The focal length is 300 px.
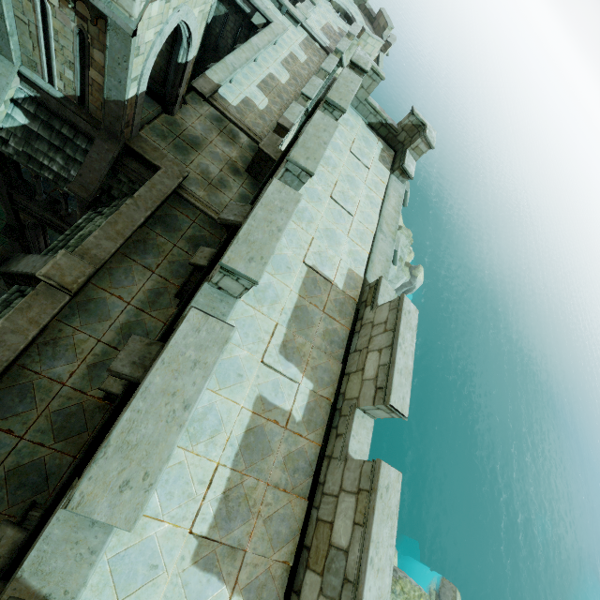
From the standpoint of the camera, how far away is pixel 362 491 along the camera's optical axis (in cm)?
441

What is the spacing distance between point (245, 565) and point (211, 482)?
124 centimetres

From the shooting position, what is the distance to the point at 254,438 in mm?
4961

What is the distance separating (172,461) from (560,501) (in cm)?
8534

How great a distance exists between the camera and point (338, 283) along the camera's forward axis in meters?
7.34

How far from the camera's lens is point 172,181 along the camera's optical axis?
10469mm

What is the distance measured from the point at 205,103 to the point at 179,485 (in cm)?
1493

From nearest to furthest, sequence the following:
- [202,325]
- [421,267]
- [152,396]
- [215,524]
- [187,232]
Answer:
[152,396] → [202,325] → [215,524] → [187,232] → [421,267]

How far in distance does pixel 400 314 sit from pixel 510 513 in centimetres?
6633

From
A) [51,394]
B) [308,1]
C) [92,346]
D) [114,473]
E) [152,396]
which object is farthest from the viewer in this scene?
[308,1]

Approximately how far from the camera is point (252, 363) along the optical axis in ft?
17.6

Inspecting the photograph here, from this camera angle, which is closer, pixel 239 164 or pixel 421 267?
pixel 239 164

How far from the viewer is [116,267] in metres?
9.12

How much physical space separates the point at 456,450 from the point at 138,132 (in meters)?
62.6

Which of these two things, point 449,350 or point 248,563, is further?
point 449,350

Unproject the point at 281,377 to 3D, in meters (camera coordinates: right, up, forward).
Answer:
(-0.34, -1.45, 5.64)

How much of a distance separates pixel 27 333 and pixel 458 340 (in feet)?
216

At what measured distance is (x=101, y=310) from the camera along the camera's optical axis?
27.9 feet

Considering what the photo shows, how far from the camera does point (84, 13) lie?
290 inches

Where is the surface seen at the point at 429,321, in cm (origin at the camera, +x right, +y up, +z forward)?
(2386, -388, 5512)

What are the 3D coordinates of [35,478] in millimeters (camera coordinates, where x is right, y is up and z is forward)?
(-5904, -3981, 6688)

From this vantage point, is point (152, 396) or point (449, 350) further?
point (449, 350)

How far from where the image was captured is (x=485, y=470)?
52.8 meters
